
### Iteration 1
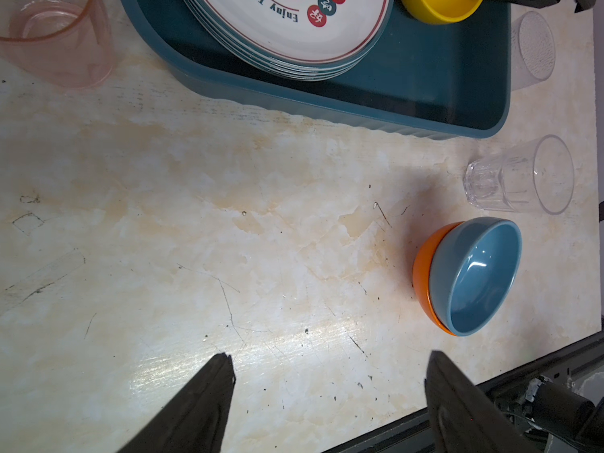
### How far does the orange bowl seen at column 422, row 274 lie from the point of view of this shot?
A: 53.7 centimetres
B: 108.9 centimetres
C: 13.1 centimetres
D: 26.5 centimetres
D

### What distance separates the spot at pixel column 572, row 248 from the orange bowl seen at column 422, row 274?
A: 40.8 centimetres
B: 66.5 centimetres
A

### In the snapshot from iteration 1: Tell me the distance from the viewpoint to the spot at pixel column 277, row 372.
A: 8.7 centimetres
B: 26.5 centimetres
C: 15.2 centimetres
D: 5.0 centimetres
B


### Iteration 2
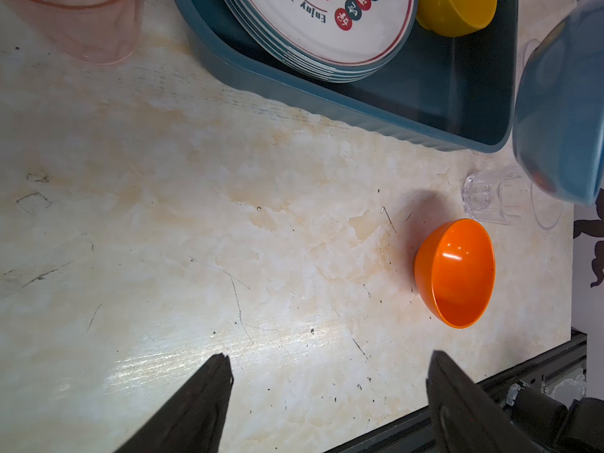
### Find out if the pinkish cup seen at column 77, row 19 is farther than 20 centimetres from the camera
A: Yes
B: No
B


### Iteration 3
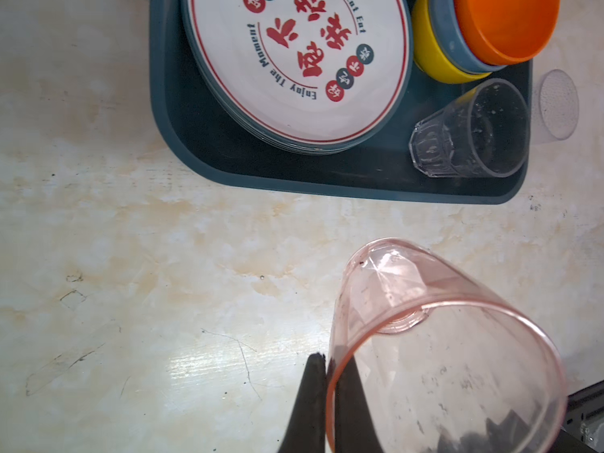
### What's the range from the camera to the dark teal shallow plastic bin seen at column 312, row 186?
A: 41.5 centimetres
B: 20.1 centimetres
B


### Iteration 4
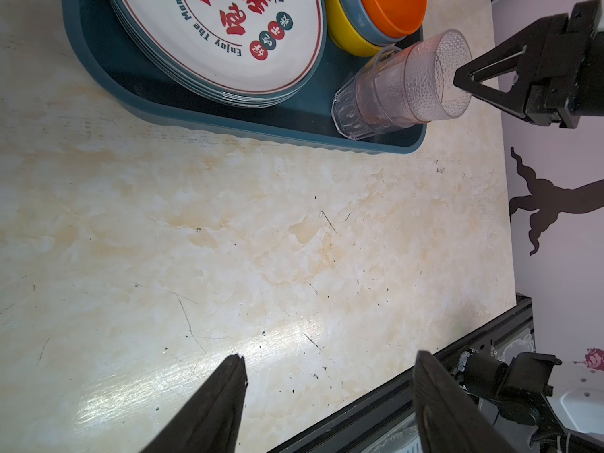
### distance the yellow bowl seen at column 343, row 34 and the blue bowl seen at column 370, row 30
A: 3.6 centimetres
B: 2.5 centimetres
A

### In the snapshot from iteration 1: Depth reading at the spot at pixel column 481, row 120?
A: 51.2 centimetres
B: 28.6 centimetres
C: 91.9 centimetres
B

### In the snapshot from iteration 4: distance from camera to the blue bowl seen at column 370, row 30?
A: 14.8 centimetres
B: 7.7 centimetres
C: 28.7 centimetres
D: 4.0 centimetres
C

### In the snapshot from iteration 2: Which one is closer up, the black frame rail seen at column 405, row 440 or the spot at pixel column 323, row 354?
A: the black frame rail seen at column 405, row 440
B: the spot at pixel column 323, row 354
B

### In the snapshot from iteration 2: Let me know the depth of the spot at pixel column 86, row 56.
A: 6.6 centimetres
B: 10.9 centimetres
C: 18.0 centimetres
C

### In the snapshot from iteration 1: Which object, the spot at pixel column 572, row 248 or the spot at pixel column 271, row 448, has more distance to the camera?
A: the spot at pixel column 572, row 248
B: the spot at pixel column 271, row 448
A

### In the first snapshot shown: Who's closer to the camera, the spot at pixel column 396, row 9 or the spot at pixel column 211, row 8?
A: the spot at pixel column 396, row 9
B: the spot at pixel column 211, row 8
B

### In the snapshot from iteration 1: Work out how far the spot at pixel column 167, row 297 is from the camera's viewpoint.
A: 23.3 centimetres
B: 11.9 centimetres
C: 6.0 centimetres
A

